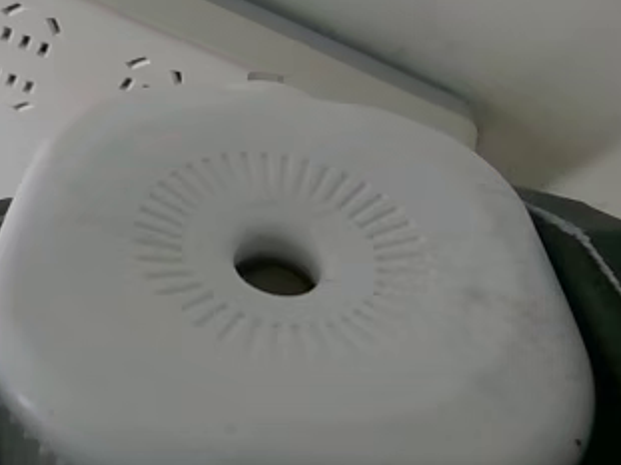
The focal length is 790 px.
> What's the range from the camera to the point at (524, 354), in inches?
The depth is 2.8 in.
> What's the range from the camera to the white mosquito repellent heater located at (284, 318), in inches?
The depth is 2.8 in.
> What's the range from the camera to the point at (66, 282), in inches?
The depth is 2.7 in.
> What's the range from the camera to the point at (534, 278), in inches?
The depth is 3.1 in.
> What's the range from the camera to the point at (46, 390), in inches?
The depth is 2.4 in.
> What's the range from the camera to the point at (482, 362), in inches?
The depth is 2.8 in.
